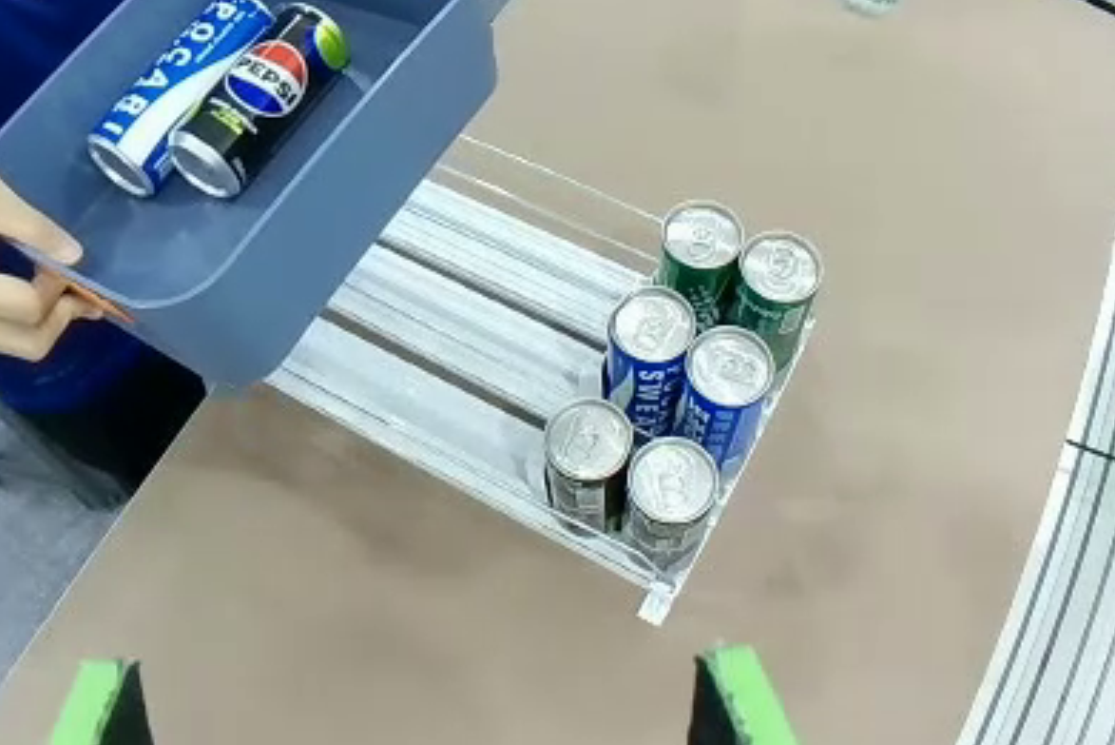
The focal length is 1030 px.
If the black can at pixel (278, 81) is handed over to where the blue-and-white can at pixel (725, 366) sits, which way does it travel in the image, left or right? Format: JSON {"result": "right"}
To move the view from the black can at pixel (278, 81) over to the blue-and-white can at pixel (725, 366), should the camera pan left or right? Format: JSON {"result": "right"}
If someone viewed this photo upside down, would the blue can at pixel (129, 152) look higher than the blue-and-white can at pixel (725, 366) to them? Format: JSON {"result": "no"}
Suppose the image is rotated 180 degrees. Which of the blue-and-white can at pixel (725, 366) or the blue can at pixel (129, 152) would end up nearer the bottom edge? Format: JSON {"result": "the blue can"}
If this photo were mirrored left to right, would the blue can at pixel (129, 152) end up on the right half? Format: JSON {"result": "yes"}
